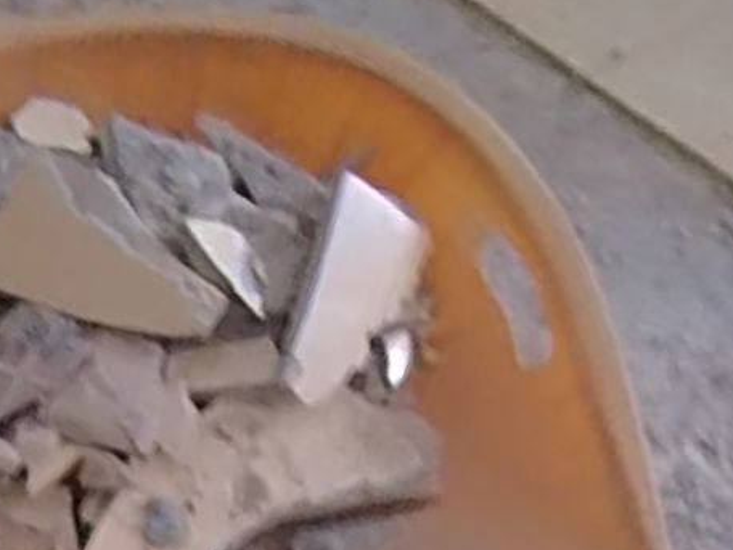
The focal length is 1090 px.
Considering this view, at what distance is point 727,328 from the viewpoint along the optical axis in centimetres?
71.2

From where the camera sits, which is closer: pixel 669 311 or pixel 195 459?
pixel 195 459

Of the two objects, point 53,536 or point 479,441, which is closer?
point 53,536

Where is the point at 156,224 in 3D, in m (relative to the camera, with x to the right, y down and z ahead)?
(-0.106, -0.025, 0.550)

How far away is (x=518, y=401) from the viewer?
0.604 meters

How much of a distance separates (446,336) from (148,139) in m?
0.203

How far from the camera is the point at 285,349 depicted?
0.559m

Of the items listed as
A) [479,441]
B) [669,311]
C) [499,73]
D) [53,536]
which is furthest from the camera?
[499,73]

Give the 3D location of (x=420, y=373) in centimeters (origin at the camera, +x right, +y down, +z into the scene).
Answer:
(3.1, 5.8, 63.7)

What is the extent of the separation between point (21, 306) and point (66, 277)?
0.084 ft

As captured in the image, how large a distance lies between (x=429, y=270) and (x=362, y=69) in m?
0.125

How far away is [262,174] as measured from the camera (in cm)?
61.9

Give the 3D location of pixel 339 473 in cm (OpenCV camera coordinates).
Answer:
(-1.4, 10.3, 56.5)

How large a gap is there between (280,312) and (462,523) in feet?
0.481

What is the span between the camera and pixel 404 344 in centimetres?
60.7

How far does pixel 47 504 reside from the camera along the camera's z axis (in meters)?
0.519

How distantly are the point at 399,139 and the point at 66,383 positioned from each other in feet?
0.804

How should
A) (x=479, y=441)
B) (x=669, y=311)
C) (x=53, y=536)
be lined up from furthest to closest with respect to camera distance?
(x=669, y=311) → (x=479, y=441) → (x=53, y=536)

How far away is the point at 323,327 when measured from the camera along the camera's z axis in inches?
21.98

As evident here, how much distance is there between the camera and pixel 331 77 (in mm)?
648

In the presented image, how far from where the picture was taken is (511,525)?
1.880 feet

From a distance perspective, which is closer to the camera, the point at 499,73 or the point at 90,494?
the point at 90,494

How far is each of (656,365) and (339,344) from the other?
22.9cm
